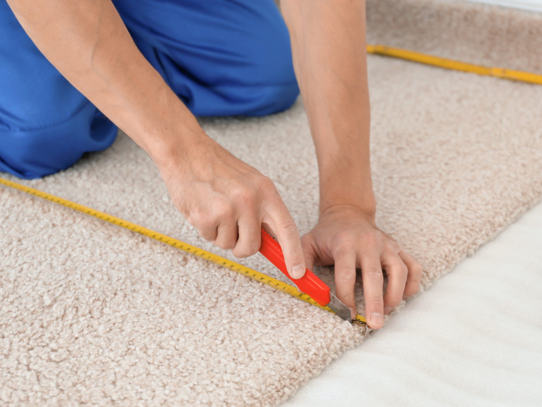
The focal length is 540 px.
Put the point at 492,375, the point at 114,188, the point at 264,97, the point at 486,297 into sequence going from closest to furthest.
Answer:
the point at 492,375
the point at 486,297
the point at 114,188
the point at 264,97

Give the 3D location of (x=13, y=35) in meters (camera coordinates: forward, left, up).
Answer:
(1.20, 0.56, 0.37)

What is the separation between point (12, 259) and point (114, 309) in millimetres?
260

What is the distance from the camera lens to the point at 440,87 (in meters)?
1.65

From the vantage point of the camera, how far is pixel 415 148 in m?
1.33

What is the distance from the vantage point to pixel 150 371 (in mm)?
765

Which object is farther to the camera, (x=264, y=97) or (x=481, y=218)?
(x=264, y=97)

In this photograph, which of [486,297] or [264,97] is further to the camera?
[264,97]

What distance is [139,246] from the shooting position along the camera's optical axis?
1030 millimetres

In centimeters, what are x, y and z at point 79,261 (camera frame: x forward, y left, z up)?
(99, 35, -10)

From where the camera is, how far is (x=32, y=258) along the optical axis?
101 centimetres

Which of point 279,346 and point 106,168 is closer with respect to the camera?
point 279,346

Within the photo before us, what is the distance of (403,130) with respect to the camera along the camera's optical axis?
4.65ft

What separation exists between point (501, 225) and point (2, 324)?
2.99 feet

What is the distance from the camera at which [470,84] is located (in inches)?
64.9

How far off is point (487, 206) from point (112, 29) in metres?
0.78

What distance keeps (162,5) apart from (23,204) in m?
0.61

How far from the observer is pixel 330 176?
99cm

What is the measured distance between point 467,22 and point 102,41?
135cm

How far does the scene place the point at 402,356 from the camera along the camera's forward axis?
79cm

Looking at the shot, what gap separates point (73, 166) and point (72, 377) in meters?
0.69

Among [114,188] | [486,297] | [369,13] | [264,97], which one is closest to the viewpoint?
[486,297]

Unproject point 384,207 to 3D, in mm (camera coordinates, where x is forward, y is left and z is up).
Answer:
(1120, -236, -7)
